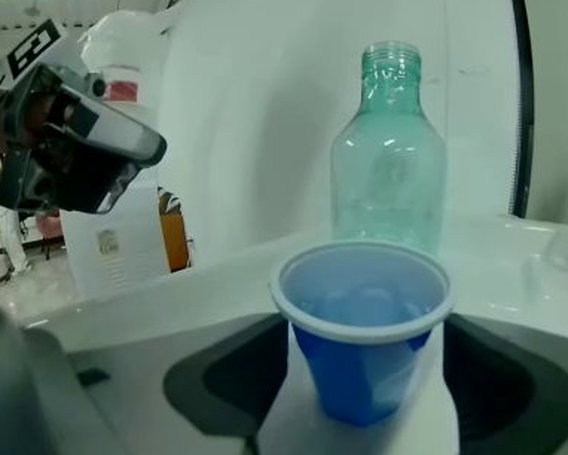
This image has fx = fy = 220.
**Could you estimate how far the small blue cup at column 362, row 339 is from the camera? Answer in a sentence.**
In this image, the depth of the small blue cup at column 362, row 339 is roughly 2.3 inches.

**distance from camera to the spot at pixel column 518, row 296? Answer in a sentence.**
The distance from the camera to the spot at pixel column 518, row 296 comes out to 5.1 inches.

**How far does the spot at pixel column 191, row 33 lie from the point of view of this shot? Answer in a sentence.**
From the lens, the spot at pixel column 191, row 33 is about 46.3 inches away.

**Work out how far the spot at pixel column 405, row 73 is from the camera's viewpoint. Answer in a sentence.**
The distance from the camera to the spot at pixel column 405, row 73 comes out to 6.3 inches.

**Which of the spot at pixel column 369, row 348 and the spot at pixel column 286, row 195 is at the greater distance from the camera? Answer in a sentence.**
As for the spot at pixel column 369, row 348 and the spot at pixel column 286, row 195, the farther away is the spot at pixel column 286, row 195.

